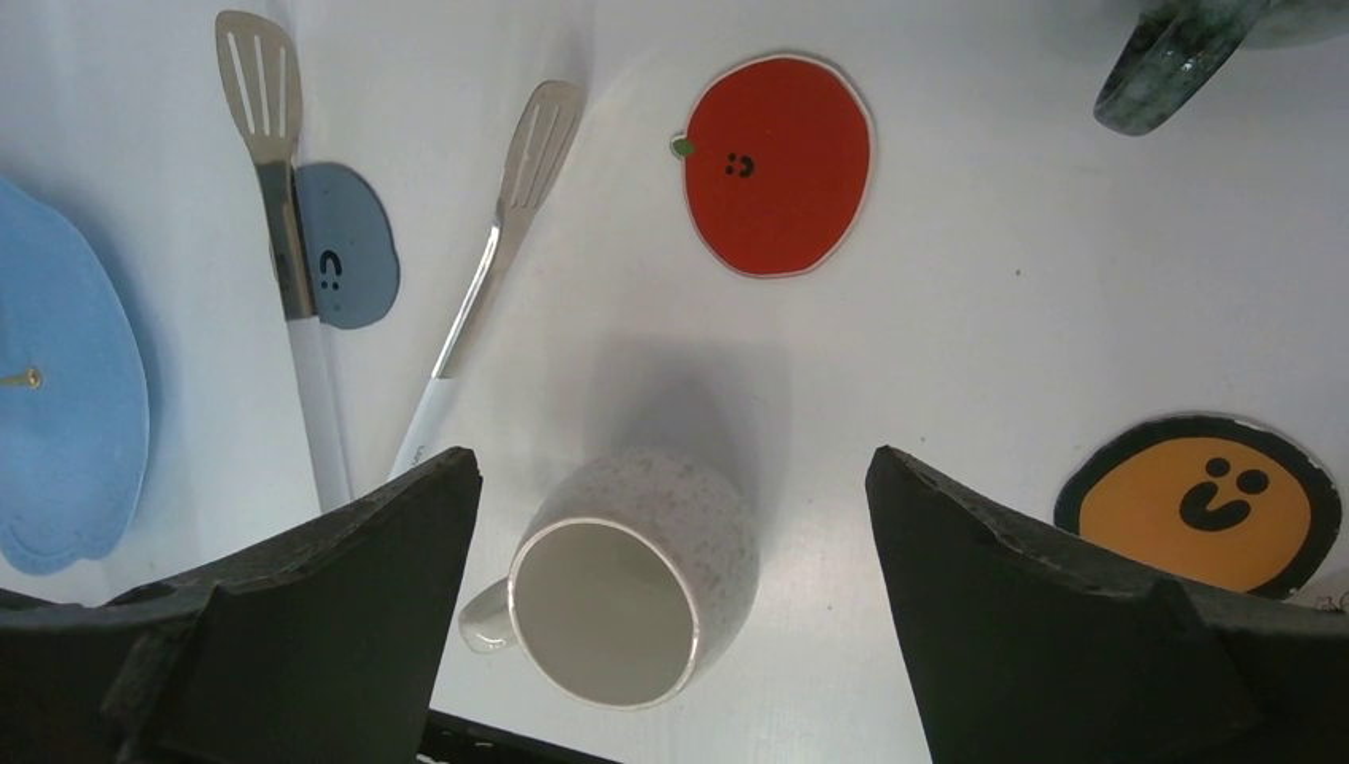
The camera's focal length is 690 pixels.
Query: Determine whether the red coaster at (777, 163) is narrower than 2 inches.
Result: No.
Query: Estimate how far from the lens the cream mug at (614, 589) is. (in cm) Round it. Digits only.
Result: 31
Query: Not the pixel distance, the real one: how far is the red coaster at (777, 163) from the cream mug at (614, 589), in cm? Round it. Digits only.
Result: 20
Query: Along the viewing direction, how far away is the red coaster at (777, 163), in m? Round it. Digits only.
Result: 0.28
